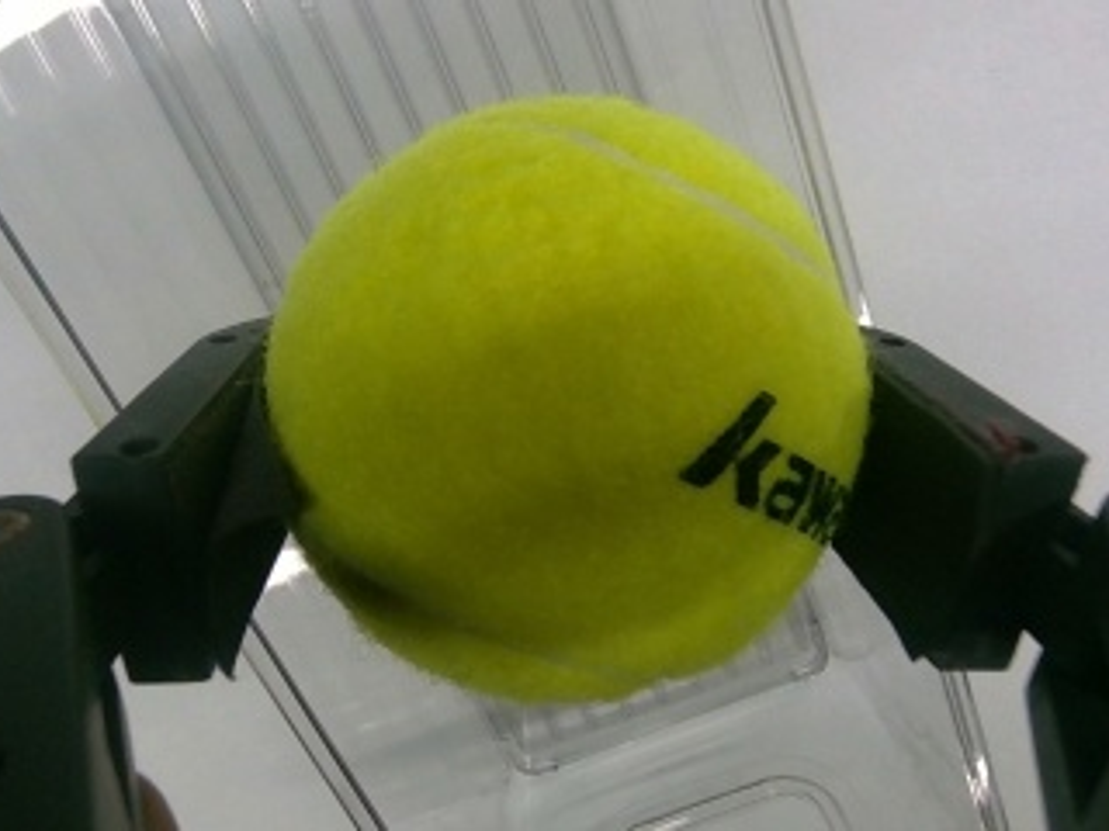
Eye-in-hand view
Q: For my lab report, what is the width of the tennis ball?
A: Around 5.0 cm.
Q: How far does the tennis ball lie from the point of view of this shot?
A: Around 5.4 cm.
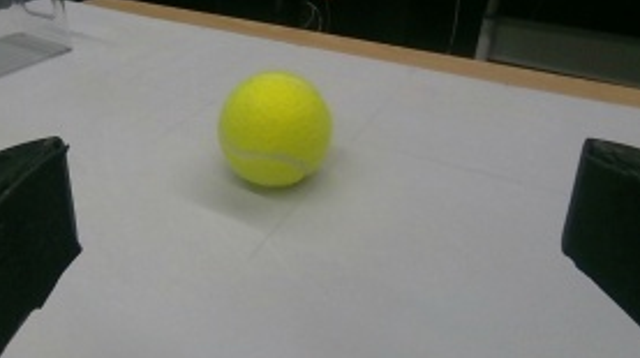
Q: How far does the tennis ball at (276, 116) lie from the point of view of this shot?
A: Around 26.4 cm.
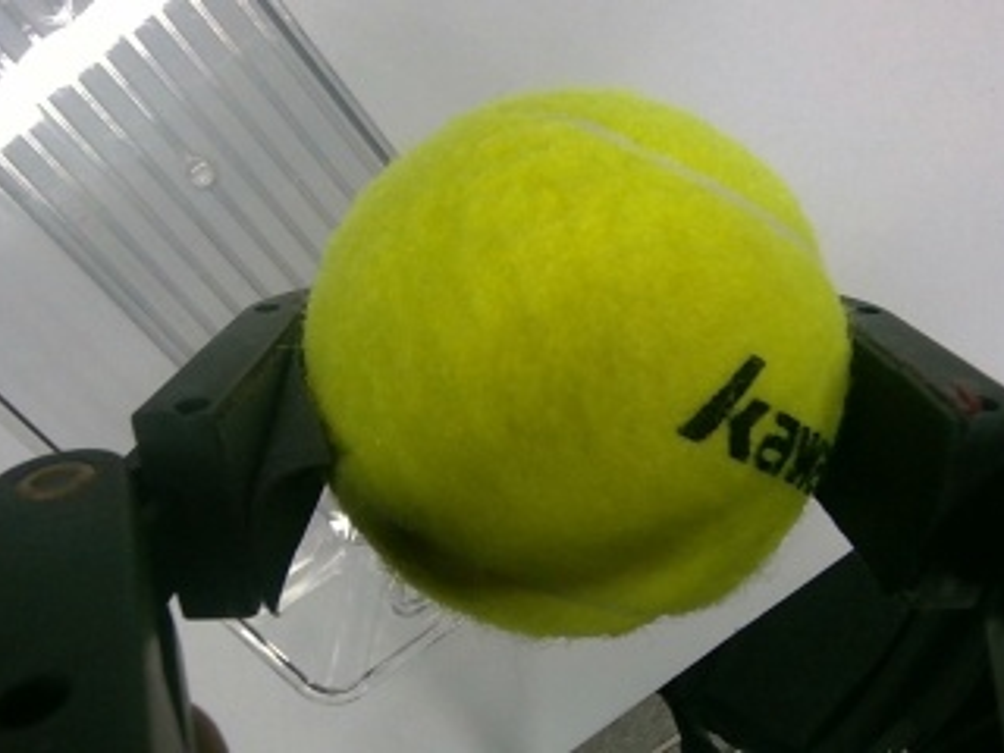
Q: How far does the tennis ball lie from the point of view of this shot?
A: Around 5.4 cm.
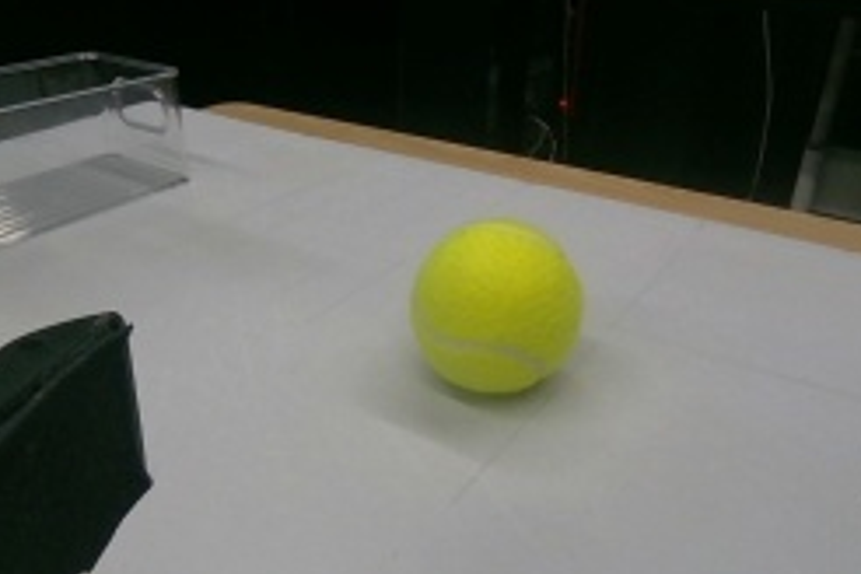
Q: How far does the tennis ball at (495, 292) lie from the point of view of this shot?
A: Around 26.5 cm.
